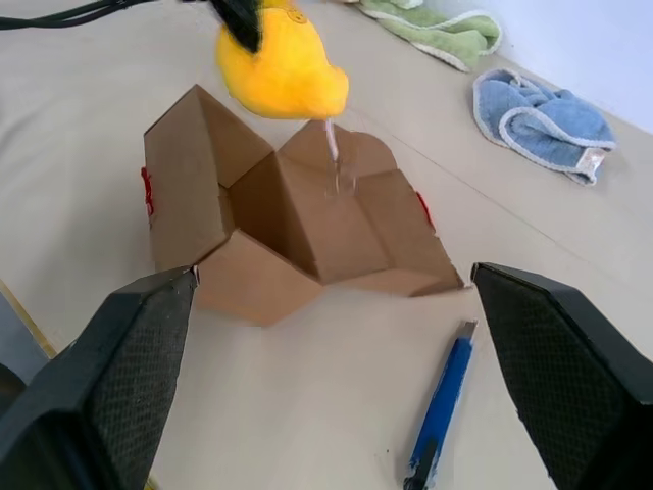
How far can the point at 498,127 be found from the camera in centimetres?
51.9

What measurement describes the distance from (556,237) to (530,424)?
40.3 cm

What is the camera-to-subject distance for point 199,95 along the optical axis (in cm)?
26.7

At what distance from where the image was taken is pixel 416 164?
1.465ft

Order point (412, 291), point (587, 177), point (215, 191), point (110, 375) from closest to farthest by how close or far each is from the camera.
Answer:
point (110, 375) → point (215, 191) → point (412, 291) → point (587, 177)

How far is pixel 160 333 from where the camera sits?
7.7cm

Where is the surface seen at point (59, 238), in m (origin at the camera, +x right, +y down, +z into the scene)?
(-0.198, -0.004, 0.304)

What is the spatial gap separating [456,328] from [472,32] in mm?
553

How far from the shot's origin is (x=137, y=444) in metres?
0.066

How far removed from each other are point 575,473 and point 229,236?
0.521ft

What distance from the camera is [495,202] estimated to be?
0.435 m

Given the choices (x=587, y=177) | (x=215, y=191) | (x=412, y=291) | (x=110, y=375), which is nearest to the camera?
(x=110, y=375)

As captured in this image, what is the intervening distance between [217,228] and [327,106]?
9.5cm

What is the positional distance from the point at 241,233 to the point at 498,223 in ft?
1.026

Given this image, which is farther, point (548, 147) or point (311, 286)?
point (548, 147)

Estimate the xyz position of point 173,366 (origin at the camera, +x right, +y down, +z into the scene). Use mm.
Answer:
(-31, 27, 86)

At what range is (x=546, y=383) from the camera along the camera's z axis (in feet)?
0.234

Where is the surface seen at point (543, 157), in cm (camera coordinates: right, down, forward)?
(28.4, -10.9, 50.6)

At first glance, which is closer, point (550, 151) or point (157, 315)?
point (157, 315)

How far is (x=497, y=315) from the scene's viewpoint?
0.092m

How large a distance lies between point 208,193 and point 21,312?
16.5 cm

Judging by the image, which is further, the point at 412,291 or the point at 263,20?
the point at 412,291

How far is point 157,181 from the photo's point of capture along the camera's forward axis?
0.821ft
